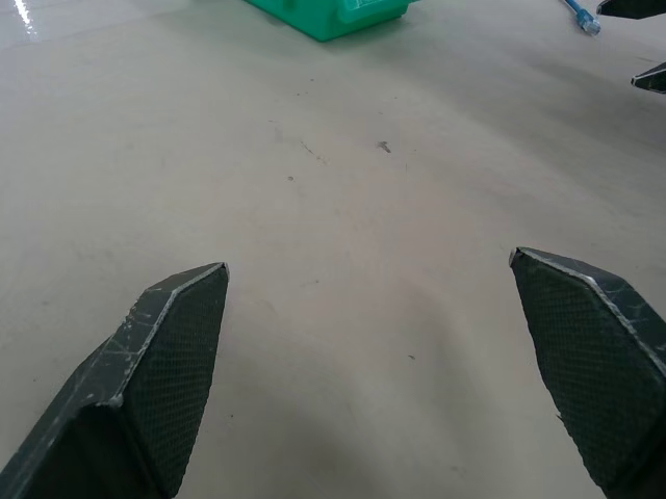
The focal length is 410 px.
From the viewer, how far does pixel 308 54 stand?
0.24 metres

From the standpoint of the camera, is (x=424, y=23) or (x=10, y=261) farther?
(x=424, y=23)

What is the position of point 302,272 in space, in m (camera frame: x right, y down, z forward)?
(-0.010, 0.008, 0.139)

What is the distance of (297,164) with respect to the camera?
0.18m

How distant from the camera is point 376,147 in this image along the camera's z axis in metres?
0.19

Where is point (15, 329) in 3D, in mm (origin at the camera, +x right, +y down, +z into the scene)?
(-89, 22, 113)

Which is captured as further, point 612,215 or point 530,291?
point 612,215

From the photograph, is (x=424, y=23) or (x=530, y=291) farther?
(x=424, y=23)

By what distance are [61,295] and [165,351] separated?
0.08 metres

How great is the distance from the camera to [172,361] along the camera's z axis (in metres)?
0.07

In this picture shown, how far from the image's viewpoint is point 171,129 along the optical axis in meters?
0.18

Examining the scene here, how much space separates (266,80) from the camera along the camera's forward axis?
21.9 centimetres

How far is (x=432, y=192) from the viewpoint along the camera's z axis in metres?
0.17

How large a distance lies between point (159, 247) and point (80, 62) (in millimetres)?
140

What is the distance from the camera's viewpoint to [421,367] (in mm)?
121

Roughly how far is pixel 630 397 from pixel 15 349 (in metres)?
0.14

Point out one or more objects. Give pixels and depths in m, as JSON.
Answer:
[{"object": "bin", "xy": [334, 17], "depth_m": 0.247}, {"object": "plug", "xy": [580, 17], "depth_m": 0.341}]

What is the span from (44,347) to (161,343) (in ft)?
0.22
